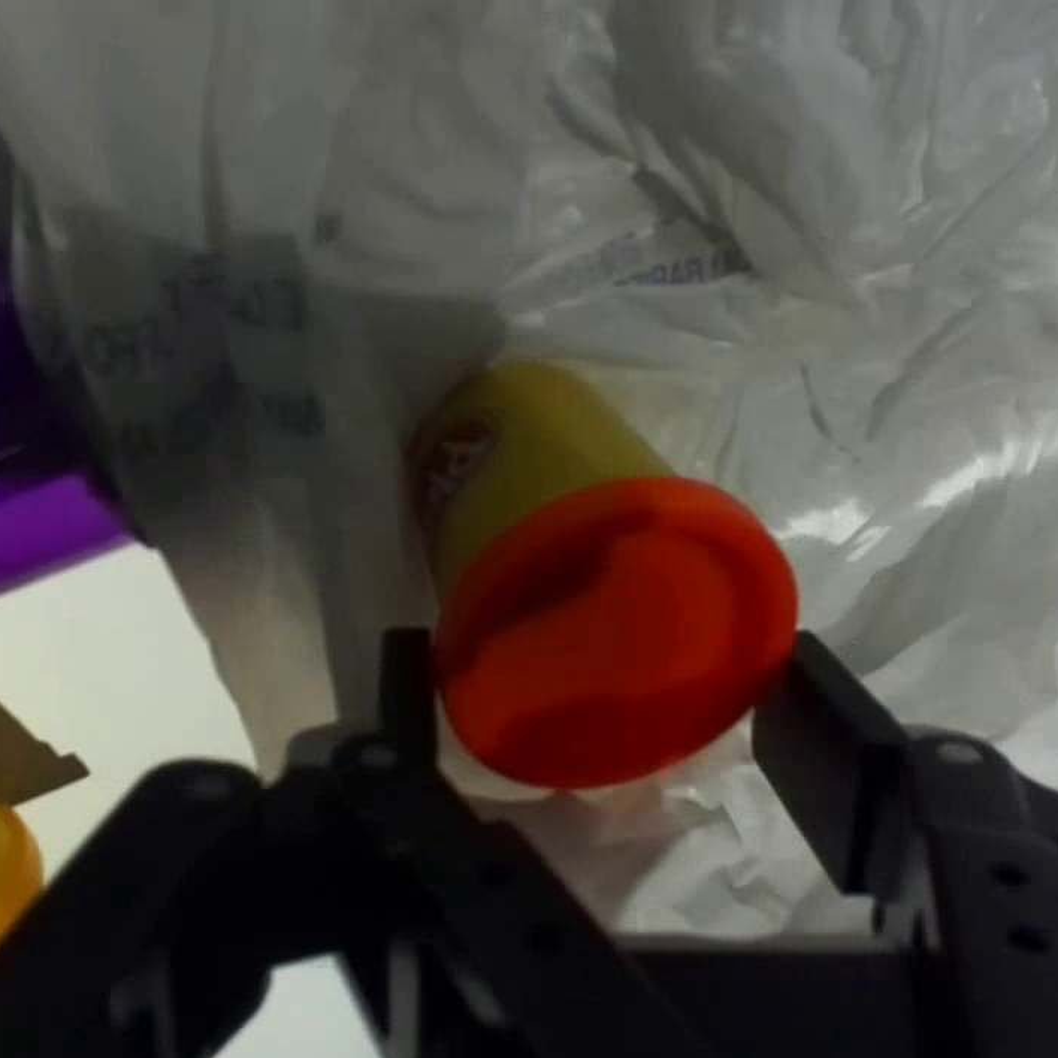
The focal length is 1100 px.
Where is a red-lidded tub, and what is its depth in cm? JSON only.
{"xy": [586, 585], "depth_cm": 14.3}
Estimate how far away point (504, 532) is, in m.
0.14
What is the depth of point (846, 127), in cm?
17.0
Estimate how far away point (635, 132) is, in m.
0.17
